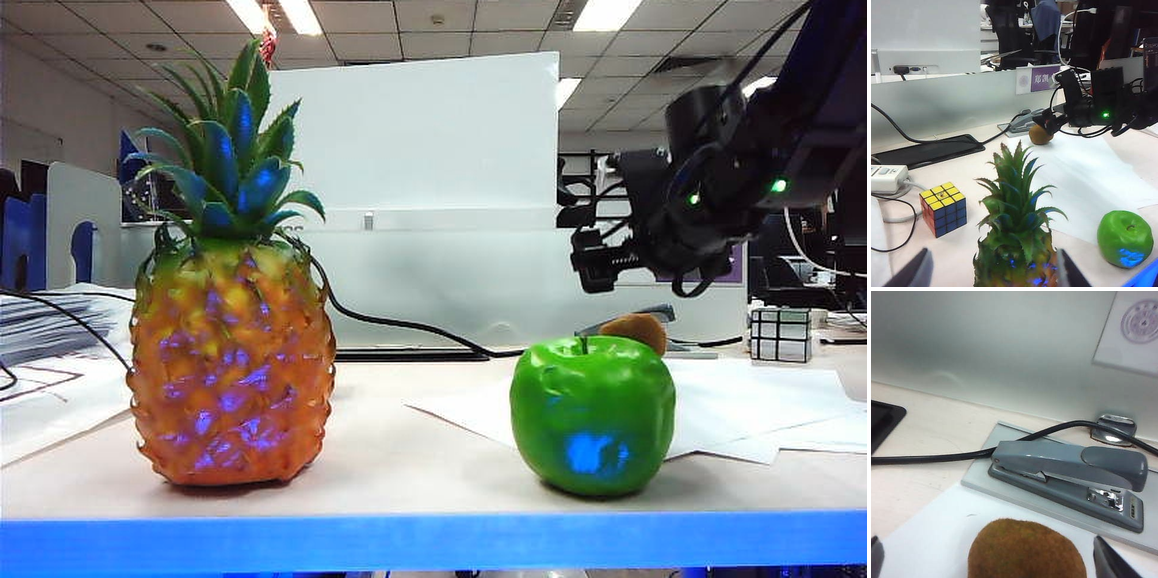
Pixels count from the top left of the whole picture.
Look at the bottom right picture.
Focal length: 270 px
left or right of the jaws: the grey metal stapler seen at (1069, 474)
right

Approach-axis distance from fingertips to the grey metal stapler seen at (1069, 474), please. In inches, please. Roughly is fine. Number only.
4

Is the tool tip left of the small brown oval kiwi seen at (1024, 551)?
yes

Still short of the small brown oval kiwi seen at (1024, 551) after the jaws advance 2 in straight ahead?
no

